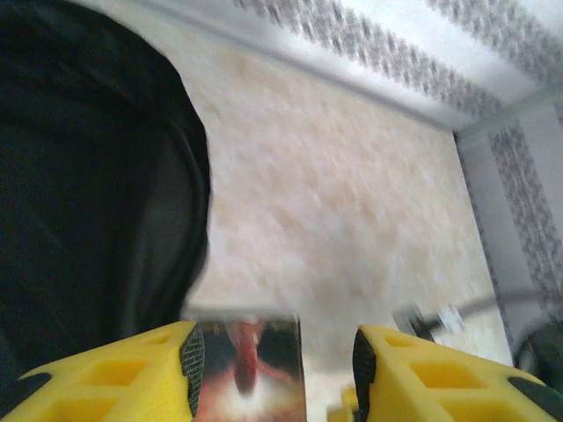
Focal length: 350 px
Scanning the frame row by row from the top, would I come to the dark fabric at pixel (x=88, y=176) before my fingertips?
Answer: Yes.
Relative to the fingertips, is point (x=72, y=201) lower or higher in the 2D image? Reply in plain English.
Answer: In the 2D image, point (x=72, y=201) appears higher than the fingertips.
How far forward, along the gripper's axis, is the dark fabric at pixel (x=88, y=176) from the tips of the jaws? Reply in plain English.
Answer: 212 millimetres in the pointing direction.
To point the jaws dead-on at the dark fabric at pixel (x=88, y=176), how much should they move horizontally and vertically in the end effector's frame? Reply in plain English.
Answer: The gripper should go 165 millimetres left and 30 millimetres down.
